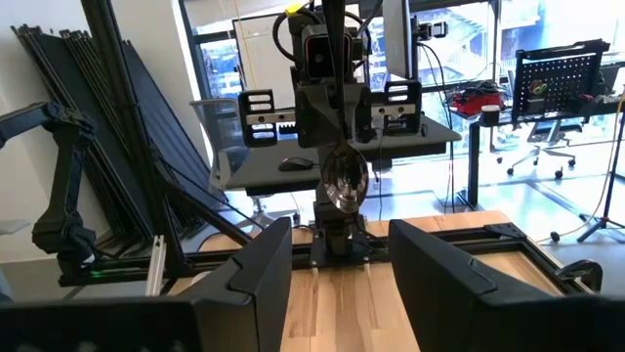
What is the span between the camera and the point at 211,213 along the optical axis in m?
0.640

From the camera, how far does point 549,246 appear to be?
1.988 meters

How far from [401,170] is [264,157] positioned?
251.0 cm

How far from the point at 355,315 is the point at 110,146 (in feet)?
9.092

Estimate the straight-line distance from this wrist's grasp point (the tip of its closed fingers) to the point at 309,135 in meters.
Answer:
0.216

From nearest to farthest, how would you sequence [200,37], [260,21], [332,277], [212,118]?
[332,277], [212,118], [260,21], [200,37]

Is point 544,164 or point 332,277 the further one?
point 544,164

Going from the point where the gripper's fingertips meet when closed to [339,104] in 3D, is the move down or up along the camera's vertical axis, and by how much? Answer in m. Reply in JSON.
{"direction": "up", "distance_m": 0.084}

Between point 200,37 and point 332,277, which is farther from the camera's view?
point 200,37

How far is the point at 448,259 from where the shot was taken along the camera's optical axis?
0.245 feet

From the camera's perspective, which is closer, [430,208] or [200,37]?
[430,208]

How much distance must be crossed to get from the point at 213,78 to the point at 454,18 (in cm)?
260.4

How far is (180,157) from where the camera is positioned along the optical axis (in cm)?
300.5

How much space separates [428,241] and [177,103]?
355.8cm

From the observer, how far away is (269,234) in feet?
0.291

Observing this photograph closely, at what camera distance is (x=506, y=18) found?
3118 mm

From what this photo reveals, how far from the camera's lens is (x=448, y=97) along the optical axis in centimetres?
265.8

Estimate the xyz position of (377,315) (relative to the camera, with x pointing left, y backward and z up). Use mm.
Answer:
(-97, -522, -231)

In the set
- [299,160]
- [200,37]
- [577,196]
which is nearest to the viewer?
[299,160]

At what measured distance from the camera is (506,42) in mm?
3175

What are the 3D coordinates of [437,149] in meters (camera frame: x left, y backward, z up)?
(-0.381, -1.009, 0.085)

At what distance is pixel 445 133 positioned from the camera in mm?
1041

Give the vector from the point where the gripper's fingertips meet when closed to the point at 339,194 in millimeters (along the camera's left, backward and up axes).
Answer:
(-7, -166, 3)

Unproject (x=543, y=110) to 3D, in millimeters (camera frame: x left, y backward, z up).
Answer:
(-1412, -1968, 412)

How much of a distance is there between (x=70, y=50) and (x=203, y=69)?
1216 millimetres

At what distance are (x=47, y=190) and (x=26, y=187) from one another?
0.136m

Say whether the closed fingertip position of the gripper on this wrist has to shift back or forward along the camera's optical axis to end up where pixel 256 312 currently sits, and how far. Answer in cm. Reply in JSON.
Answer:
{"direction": "back", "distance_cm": 5.0}
